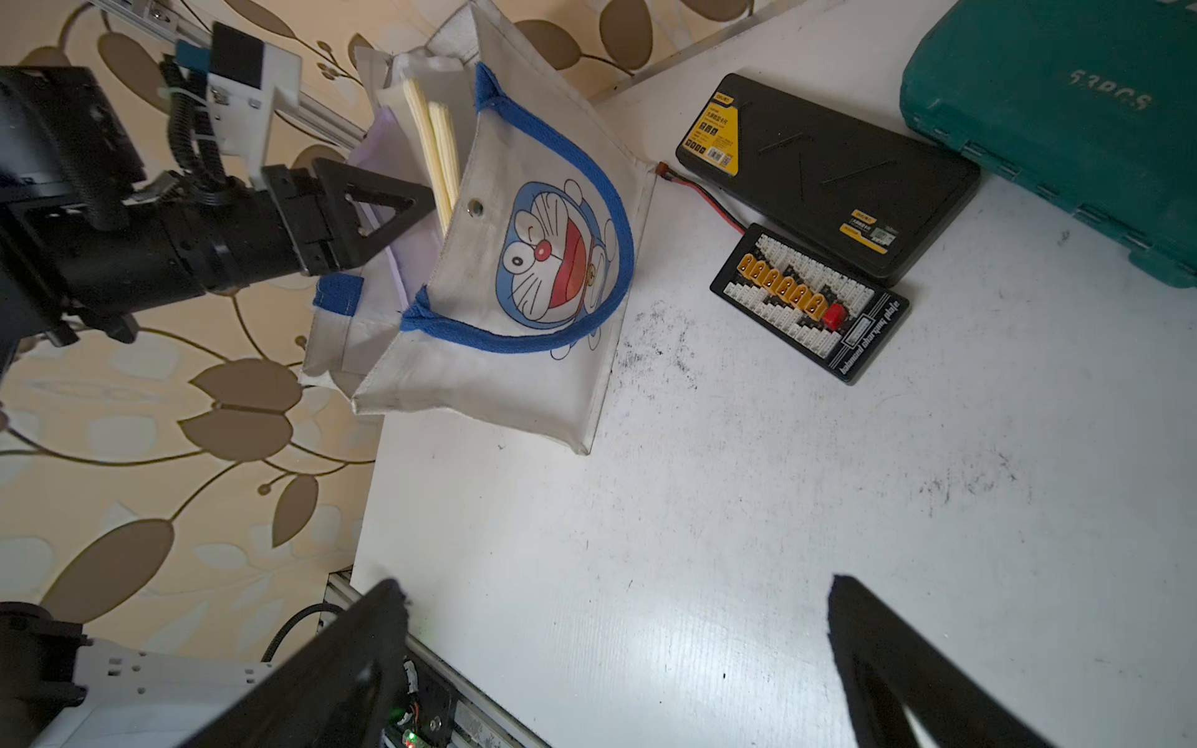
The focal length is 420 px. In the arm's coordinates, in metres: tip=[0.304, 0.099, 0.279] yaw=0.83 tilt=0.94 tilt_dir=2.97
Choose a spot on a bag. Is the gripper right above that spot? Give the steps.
Bag: at (492, 396)
Spot straight below the gripper: (832, 536)
Offset right in the image ≈ -0.235 m
Offset up in the image ≈ 0.102 m
Image right, in the arm's axes = (cos(yaw), sin(yaw)) = (cos(0.83), sin(0.83)) = (0.675, 0.738)
Image up, in the arm's axes = (-sin(yaw), cos(yaw)) = (-0.738, 0.675)
Move = offset right · image right + offset up · image up = -0.235 · (0.675, 0.738) + 0.102 · (-0.738, 0.675) = (-0.234, -0.105) m
Goal = tip + move = (0.304, 0.099) + (-0.234, -0.105) = (0.070, -0.006) m
Length of the move = √((-0.234)² + (-0.105)²) = 0.256 m
Lined up (within 0.02 m)? 0.256 ≥ 0.02, so no
